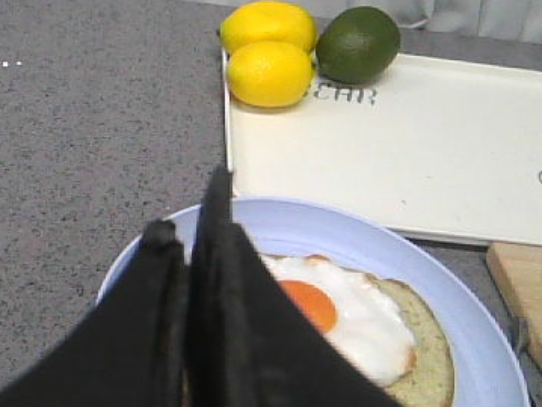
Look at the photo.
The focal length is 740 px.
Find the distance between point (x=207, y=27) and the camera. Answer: 733 mm
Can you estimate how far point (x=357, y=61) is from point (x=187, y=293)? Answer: 571 mm
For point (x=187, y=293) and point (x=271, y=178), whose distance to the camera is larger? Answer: point (x=271, y=178)
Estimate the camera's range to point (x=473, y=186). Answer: 594 mm
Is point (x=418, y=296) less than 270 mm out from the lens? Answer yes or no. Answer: no
